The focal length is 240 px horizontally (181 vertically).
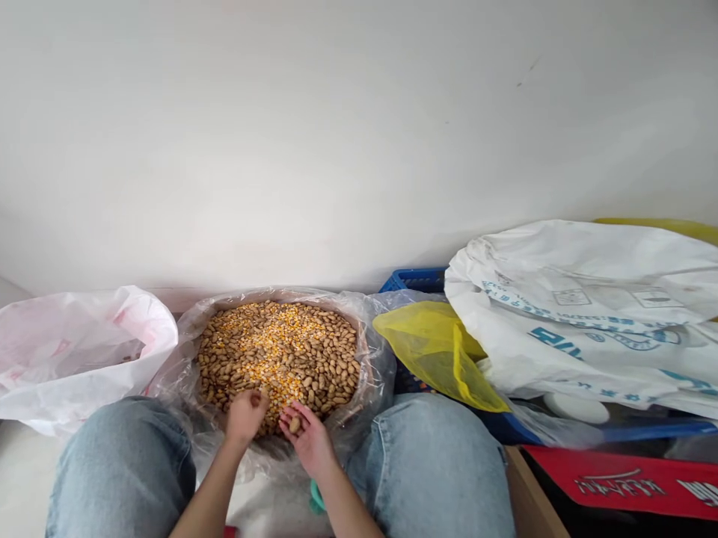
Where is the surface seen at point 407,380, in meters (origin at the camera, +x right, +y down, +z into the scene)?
(0.113, 0.393, 0.726)

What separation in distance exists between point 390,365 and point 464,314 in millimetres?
235

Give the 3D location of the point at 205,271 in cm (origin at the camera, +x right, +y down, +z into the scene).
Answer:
(-42.4, 1.0, 57.6)

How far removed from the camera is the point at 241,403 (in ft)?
1.279

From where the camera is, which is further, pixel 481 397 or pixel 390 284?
pixel 390 284

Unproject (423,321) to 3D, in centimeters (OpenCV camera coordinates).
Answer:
(12.1, 14.5, 58.2)

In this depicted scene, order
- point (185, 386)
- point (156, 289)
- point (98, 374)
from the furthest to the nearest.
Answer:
1. point (156, 289)
2. point (185, 386)
3. point (98, 374)

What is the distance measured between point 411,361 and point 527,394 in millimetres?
242

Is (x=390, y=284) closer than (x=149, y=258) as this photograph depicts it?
No

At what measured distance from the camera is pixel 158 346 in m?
0.414

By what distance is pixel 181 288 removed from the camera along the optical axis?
0.606 m

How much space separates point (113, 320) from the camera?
1.510 ft

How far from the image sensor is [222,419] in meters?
0.411

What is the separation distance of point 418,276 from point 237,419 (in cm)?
63.2

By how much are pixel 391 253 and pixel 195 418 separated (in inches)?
27.64

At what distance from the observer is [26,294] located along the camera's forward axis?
0.384m

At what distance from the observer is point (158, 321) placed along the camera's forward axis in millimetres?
445

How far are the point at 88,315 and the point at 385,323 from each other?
0.733 m

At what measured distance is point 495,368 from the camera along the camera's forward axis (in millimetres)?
529

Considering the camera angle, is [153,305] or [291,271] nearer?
[153,305]

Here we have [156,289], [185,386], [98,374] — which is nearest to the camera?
[98,374]

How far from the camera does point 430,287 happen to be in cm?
86.9

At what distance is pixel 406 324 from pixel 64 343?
893 mm
